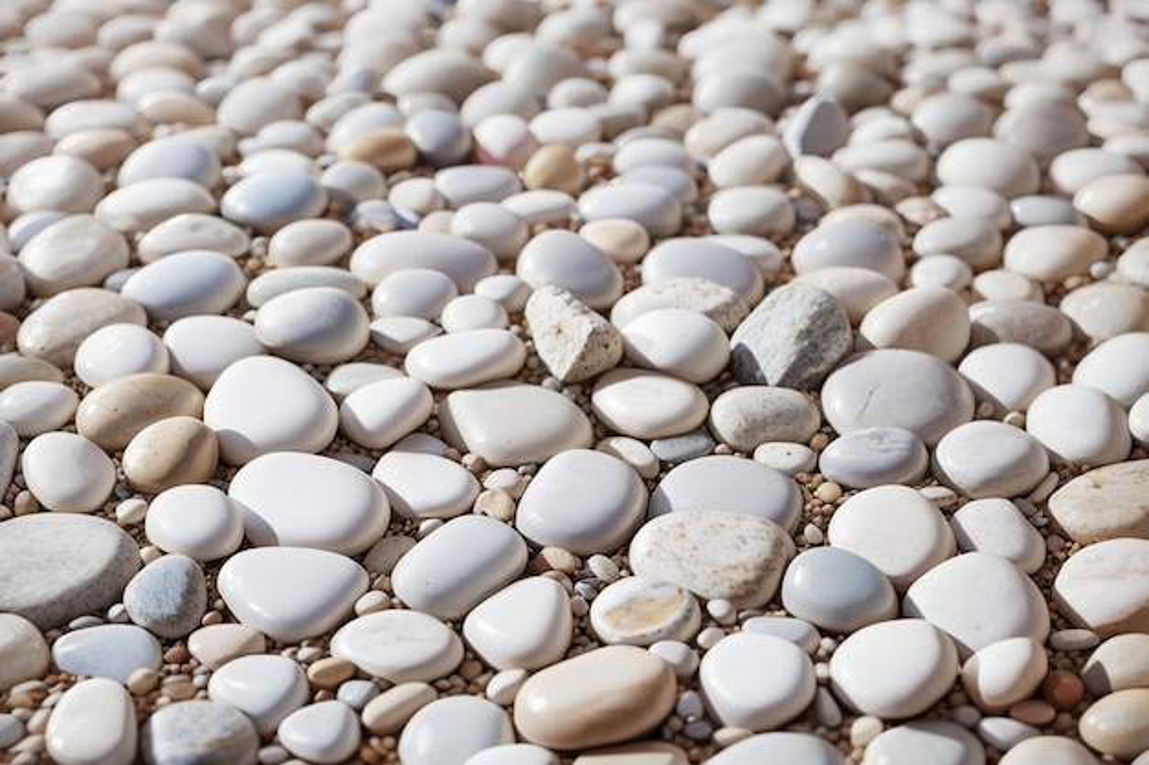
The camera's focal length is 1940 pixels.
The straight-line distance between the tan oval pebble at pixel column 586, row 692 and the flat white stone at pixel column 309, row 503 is 10.1 centimetres.
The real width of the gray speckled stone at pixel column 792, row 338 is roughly 3.7 centimetres.
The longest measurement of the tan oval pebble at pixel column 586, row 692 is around 3.9 centimetres.
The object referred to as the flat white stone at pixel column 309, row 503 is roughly 4.4 centimetres long.
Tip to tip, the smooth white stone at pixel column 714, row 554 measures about 4.1 centimetres.
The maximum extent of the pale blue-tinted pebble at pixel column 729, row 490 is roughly 3.8 centimetres.
